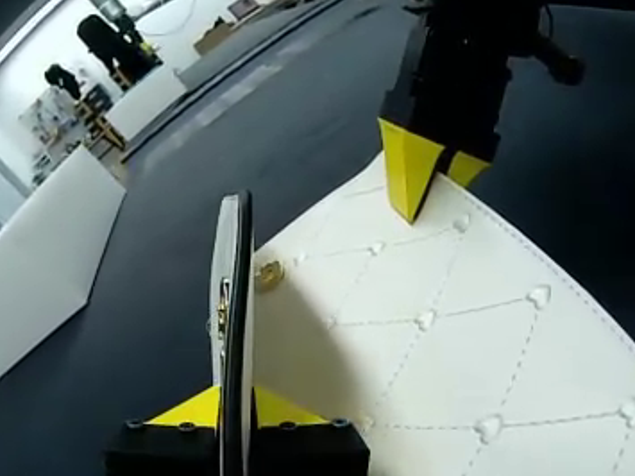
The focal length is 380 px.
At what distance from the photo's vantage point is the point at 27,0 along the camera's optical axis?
137.20 inches

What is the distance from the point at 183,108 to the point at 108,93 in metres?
4.37

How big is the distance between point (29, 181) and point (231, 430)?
5.81 m

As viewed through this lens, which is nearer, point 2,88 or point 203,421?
point 203,421

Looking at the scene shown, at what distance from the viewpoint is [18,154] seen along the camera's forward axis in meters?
4.17

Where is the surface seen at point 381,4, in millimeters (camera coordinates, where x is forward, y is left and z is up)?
(733, -172, 520)

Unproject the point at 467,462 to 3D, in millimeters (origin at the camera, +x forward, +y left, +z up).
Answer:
(82, -43, -57)

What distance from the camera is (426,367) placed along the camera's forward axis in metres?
0.11

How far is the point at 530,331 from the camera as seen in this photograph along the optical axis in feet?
0.32

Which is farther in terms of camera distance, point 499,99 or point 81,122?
point 81,122

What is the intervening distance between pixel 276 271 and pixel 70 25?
598.1 centimetres

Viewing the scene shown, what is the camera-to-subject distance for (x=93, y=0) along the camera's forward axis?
1.20 m

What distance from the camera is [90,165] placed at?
650mm

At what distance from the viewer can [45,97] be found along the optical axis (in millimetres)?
4107

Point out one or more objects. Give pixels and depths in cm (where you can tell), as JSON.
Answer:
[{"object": "gold stud", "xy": [269, 272], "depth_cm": 19.2}, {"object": "thin white panel", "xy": [231, 276]}]

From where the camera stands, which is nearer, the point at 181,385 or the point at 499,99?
the point at 499,99

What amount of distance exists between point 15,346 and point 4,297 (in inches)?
3.73

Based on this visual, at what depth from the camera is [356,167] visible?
1.044 ft
